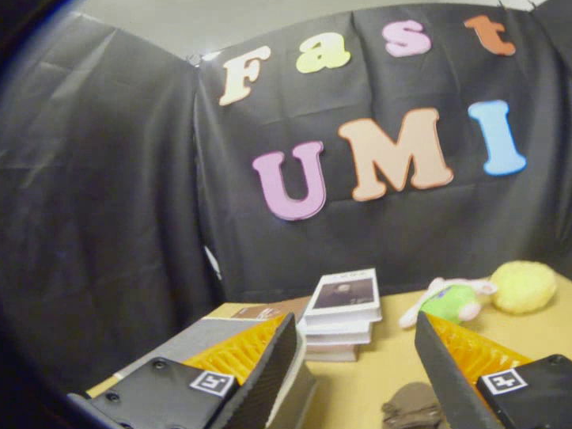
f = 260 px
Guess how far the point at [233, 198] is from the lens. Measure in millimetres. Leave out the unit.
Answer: 1145
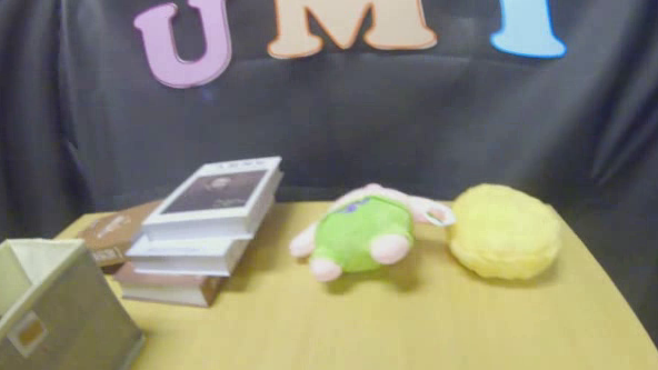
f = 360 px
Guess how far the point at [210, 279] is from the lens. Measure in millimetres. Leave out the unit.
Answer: 477
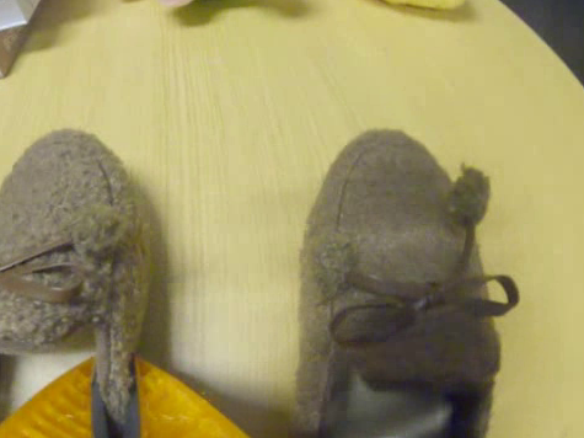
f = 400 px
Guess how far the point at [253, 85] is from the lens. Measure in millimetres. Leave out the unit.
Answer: 279
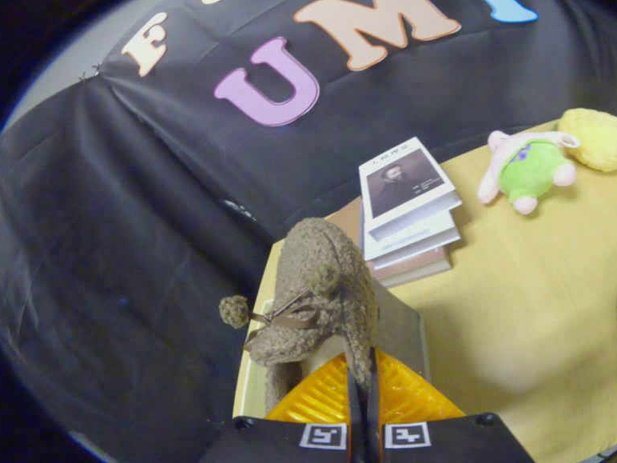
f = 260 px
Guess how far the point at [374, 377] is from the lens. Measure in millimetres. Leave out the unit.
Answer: 100
